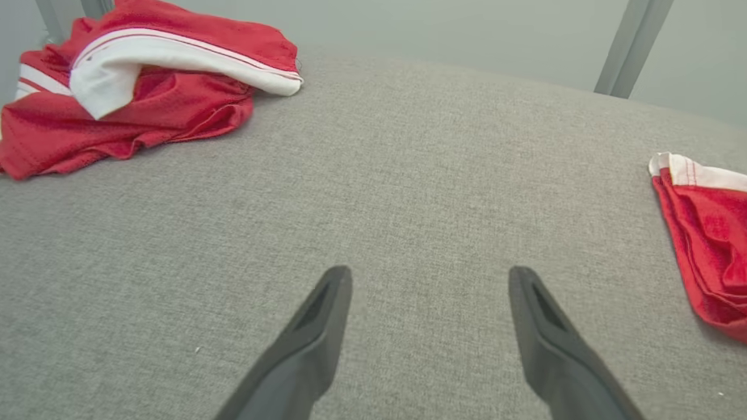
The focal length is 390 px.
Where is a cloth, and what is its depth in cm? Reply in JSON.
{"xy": [150, 77], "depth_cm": 24.3}
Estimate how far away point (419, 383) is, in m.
0.17
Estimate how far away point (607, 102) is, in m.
0.40
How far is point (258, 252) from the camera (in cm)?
20.0
